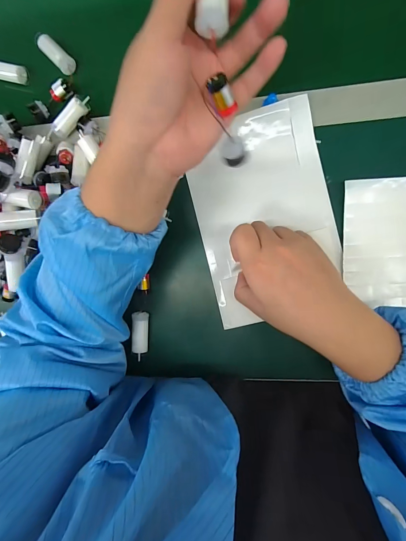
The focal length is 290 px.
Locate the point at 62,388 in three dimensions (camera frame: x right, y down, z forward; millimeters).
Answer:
(-119, 100, 242)

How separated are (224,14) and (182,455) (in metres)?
0.300

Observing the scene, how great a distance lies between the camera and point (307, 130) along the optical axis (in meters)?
0.320

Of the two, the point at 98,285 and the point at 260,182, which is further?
the point at 260,182

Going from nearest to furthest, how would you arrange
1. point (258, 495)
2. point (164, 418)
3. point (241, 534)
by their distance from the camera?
point (241, 534) < point (258, 495) < point (164, 418)

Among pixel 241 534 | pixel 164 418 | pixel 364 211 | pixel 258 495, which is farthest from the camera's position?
pixel 364 211

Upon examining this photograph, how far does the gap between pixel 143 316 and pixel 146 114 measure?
23.4 centimetres

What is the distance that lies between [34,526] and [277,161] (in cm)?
36.1

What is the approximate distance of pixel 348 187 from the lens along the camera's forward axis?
313 mm

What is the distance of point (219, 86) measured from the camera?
0.669ft

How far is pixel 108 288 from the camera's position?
255mm

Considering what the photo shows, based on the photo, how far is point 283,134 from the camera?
1.067ft

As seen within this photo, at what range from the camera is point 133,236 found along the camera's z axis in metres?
0.232

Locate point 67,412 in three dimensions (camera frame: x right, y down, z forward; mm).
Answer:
(-110, 116, 233)

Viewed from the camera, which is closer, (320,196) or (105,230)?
(105,230)

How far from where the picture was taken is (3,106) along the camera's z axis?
1.461 ft

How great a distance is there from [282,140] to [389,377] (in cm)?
26.3

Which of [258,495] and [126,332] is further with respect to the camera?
[126,332]

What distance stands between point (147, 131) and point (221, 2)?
0.091 metres

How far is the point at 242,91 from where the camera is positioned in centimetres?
22.5

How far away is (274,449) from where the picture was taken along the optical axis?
0.229 m

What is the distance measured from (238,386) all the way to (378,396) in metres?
0.139

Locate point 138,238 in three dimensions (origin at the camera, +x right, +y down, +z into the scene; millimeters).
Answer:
(-52, -26, 234)
